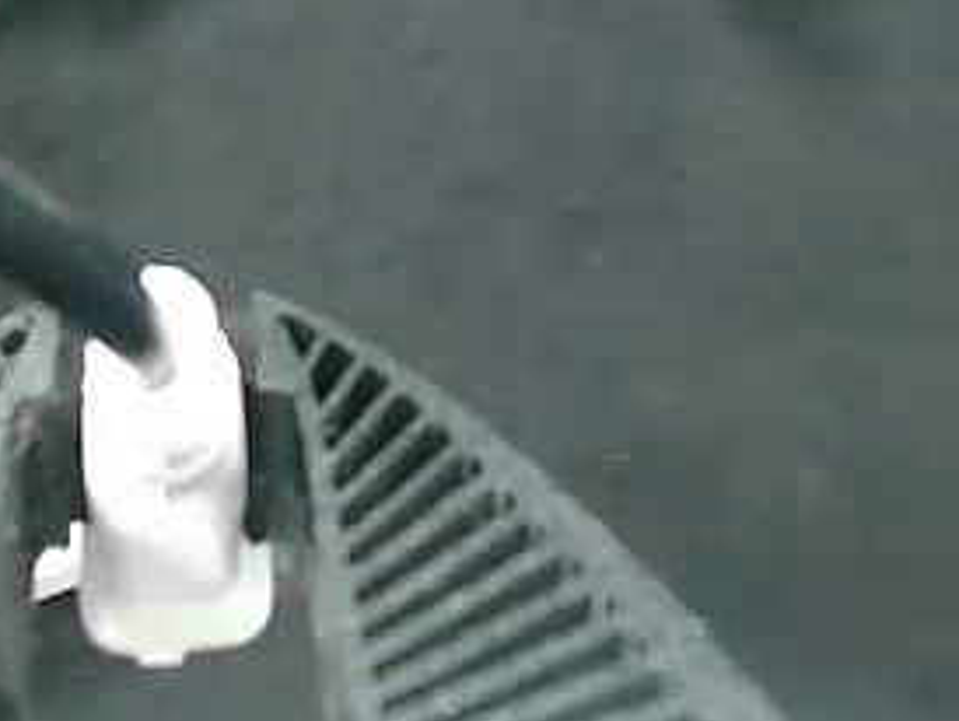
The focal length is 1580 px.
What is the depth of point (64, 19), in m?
0.248
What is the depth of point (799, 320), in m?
0.231
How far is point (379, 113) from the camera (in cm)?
24.3
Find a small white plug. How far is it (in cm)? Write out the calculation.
Pixel: (173, 582)
Edge pixels: (85, 467), (246, 467)
Size in pixels = 246 - 85 = 161 px
Physical size ≈ 1.2 cm
Distance from the camera = focal length * physical size / size in pixels = 1580 * 1.2 / 161 = 11.8 cm
